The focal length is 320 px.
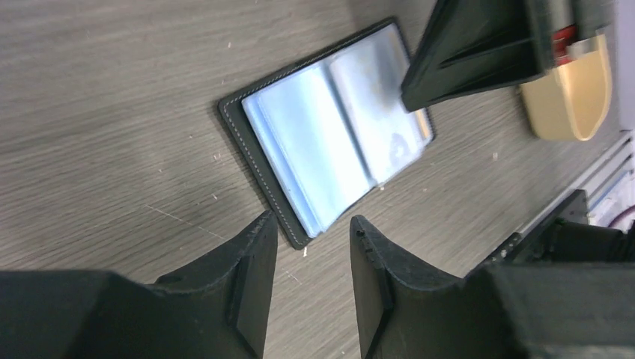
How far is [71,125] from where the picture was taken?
0.477ft

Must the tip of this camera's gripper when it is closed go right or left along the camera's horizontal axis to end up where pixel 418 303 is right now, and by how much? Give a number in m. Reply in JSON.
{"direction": "right", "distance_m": 0.018}

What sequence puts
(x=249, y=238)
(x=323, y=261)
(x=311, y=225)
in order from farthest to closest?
(x=323, y=261) > (x=311, y=225) > (x=249, y=238)

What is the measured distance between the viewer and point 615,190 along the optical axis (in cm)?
51.9

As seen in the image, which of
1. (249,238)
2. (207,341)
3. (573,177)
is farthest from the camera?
(573,177)

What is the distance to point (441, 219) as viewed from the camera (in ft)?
0.956

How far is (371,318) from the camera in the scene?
0.089m

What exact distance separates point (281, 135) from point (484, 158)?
228mm

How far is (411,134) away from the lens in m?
0.243

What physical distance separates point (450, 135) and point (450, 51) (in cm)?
11.9

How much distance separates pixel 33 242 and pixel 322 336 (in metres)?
0.178

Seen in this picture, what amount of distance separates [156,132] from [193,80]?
0.034 metres

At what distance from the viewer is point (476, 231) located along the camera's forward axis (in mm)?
322

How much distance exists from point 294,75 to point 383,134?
0.076 m

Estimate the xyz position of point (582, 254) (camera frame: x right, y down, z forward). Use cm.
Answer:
(29.6, 8.2, 35.8)

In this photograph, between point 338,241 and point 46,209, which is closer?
point 46,209

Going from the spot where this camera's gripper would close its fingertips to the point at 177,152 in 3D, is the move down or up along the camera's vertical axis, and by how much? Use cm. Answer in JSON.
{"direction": "up", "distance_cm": 3.3}

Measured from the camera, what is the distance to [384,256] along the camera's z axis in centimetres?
9.2

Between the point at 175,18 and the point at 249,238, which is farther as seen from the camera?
the point at 175,18

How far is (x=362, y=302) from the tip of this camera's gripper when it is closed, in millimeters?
52

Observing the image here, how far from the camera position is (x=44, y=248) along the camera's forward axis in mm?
144

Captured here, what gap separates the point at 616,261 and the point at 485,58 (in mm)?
305

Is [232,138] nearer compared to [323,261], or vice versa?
[232,138]

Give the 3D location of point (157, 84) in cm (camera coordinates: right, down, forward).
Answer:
(-8.1, -4.9, 16.3)

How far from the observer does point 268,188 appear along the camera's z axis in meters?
0.193

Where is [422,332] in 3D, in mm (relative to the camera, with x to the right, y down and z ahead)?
(18, 25, 54)

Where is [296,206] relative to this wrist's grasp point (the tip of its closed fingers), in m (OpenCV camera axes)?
(-0.010, -0.003, 0.049)
